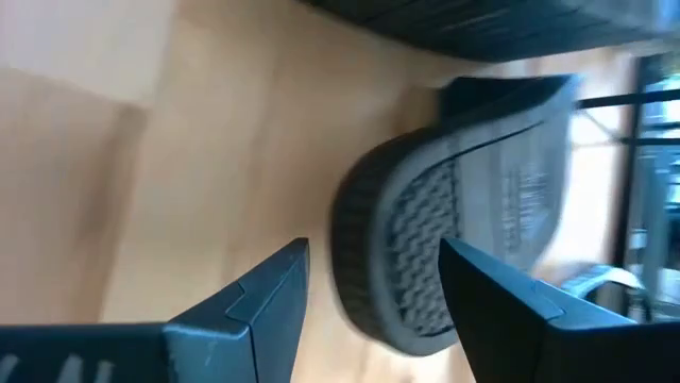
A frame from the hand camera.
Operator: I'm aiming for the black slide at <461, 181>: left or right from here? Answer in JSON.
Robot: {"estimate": "right"}
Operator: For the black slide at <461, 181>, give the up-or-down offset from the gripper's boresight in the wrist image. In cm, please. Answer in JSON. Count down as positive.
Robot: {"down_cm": -0.8}
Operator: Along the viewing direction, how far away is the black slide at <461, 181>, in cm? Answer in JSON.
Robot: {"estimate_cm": 14.9}
